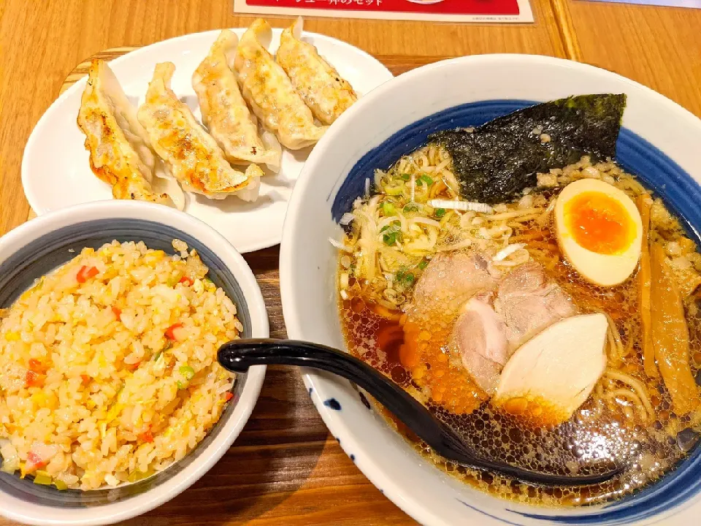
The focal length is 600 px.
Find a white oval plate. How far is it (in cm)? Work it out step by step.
Location: (136, 69)
Edge pixels: (22, 163), (390, 78)
Size in the image = √((390 − 22)² + (163 − 78)²) = 378 px
Actual size ≈ 22.0 cm
Distance = focal length × actual size ÷ size in the image = 600 × 22.0 ÷ 378 = 34.9 cm
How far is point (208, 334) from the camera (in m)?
0.27
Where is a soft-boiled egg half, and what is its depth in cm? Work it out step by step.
Location: (599, 231)
Edge pixels: (577, 180), (620, 282)
Size in the image = √((620 − 577)² + (282 − 180)²) = 111 px
Actual size ≈ 5.2 cm
Distance = focal length × actual size ÷ size in the image = 600 × 5.2 ÷ 111 = 28.1 cm
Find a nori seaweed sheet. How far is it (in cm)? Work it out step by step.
Location: (525, 150)
Edge pixels: (453, 170), (624, 107)
Size in the image = √((624 − 453)² + (170 − 107)²) = 182 px
Actual size ≈ 8.9 cm
Distance = focal length × actual size ÷ size in the image = 600 × 8.9 ÷ 182 = 29.3 cm
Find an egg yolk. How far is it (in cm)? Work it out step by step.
Location: (599, 223)
Edge pixels: (567, 202), (630, 242)
Size in the image = √((630 − 567)² + (242 − 202)²) = 75 px
Actual size ≈ 3.6 cm
Distance = focal length × actual size ÷ size in the image = 600 × 3.6 ÷ 75 = 28.8 cm
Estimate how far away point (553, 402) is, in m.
0.26
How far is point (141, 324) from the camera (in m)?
0.26
